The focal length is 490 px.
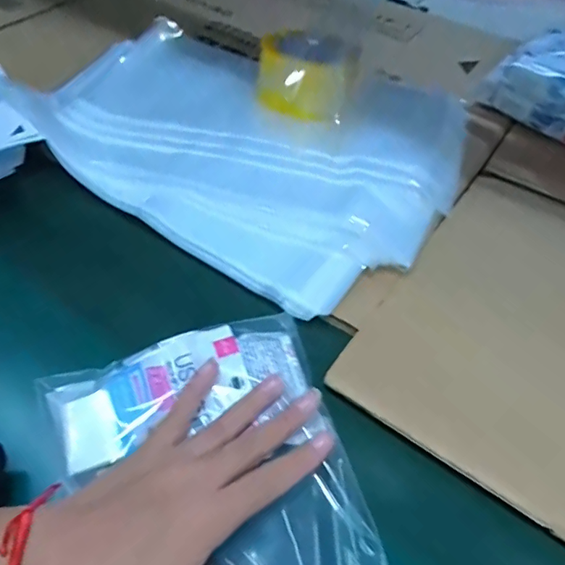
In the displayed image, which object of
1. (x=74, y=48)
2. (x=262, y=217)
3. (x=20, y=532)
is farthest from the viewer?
(x=74, y=48)

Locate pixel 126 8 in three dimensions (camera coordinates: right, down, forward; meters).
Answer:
(-0.256, -0.450, 0.810)

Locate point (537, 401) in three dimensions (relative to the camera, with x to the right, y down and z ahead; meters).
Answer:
(0.240, 0.112, 0.462)

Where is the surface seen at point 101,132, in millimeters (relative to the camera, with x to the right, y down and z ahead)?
(-180, -149, 490)

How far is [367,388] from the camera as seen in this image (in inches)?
18.46

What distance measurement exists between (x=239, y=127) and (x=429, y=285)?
27.0cm

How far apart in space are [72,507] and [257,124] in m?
0.430

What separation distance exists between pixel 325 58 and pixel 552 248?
28.9cm

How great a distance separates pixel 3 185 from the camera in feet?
1.640

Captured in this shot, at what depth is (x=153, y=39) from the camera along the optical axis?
59.3 cm

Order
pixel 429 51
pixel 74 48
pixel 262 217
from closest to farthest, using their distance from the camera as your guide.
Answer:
pixel 262 217
pixel 429 51
pixel 74 48

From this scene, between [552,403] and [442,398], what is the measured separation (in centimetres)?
9.9

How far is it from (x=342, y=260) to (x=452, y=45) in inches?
18.01

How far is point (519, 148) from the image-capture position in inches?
21.66

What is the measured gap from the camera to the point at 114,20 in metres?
0.814

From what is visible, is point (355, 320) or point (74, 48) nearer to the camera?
point (355, 320)

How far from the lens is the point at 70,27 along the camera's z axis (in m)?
0.759

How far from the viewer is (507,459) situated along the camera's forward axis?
17.93 inches

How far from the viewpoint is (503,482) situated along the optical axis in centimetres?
45.1

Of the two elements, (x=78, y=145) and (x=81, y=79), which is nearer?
(x=78, y=145)

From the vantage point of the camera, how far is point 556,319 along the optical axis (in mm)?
468

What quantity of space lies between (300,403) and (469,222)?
0.893ft
